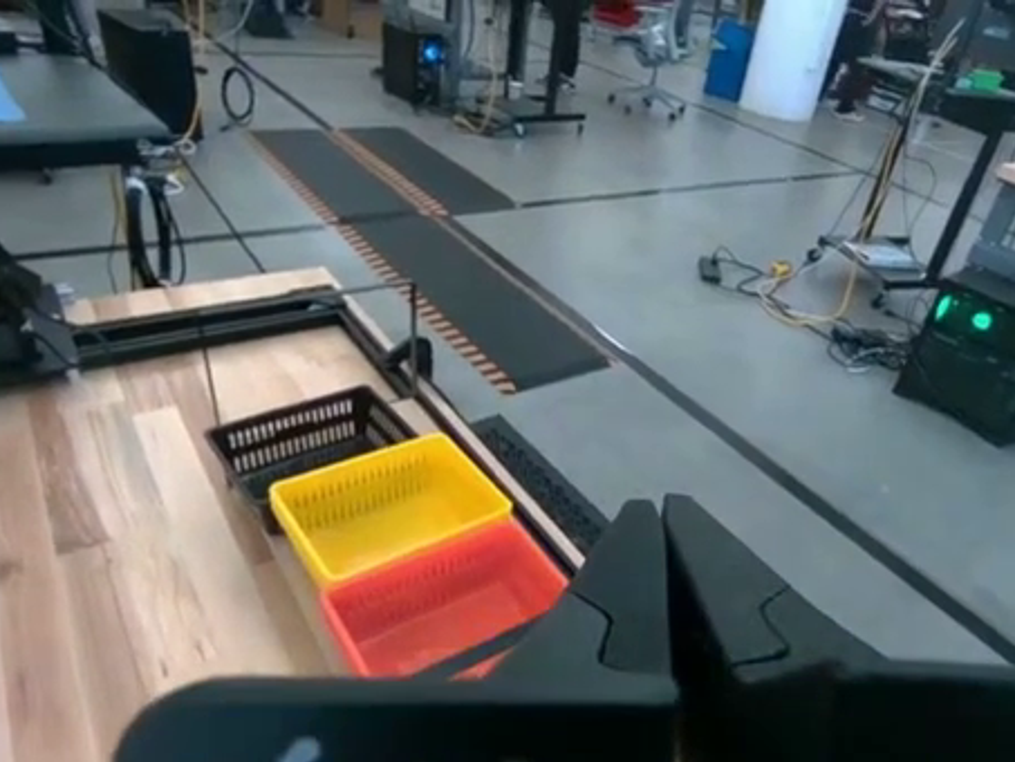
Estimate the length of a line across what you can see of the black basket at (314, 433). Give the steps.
True size ≈ 15.8 cm
Edges: (237, 487), (371, 388)
Size in the image = √((371 - 237)² + (487 - 388)²) = 167 px
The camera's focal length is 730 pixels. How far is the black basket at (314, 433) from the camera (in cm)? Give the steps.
Depth = focal length × true size / size in the image = 730 × 15.8 / 167 = 69.1 cm
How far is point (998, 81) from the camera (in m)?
3.066
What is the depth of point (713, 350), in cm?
300.3
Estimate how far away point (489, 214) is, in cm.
393.0
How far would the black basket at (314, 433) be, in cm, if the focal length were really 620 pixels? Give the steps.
Depth = focal length × true size / size in the image = 620 × 15.8 / 167 = 58.7 cm
